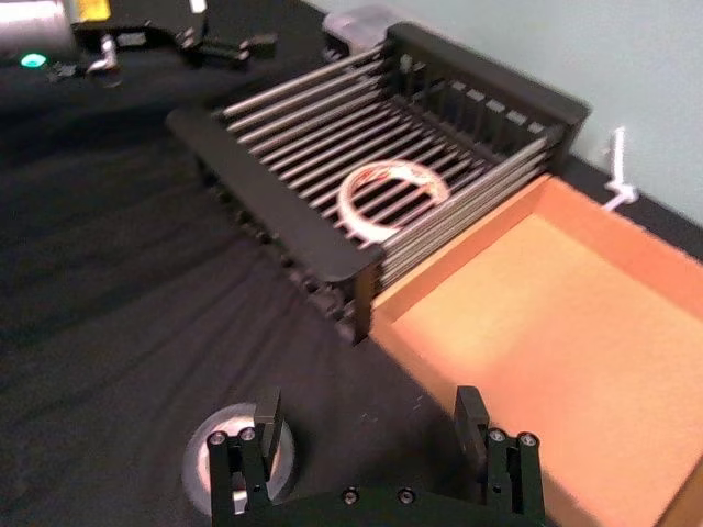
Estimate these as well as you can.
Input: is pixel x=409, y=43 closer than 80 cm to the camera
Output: yes
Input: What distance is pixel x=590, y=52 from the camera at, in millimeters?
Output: In this image, the depth of pixel x=590, y=52 is roughly 386 mm.
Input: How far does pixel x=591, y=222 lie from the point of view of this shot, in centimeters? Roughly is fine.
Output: In camera coordinates, pixel x=591, y=222 has a depth of 35 cm.
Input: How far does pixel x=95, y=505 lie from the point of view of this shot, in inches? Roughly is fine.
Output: The camera is separated from pixel x=95, y=505 by 10 in.
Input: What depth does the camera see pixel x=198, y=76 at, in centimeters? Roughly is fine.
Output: The distance between the lens and pixel x=198, y=76 is 55 cm.
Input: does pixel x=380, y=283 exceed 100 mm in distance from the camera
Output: yes
